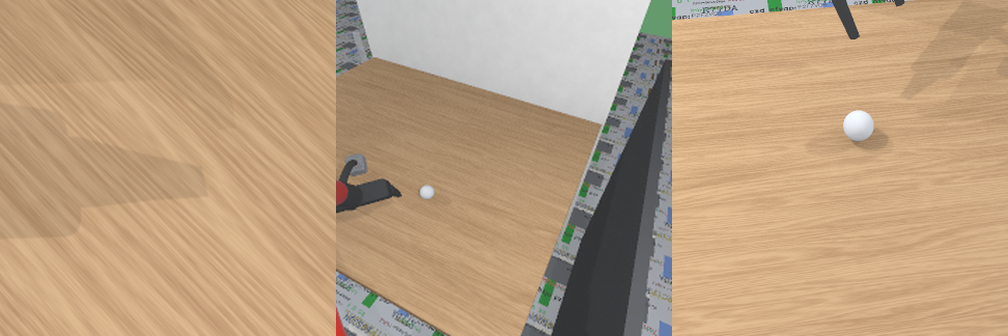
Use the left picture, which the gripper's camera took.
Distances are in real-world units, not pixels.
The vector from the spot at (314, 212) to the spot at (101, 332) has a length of 4.3 inches.
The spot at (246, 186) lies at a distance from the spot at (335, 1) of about 4.9 inches.
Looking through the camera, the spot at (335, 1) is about 10.7 inches away.
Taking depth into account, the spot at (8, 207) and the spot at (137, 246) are 2.3 inches apart.
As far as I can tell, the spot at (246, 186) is 9.2 inches from the camera.
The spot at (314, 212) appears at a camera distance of 9.1 inches.
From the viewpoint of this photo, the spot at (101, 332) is 8.2 inches away.
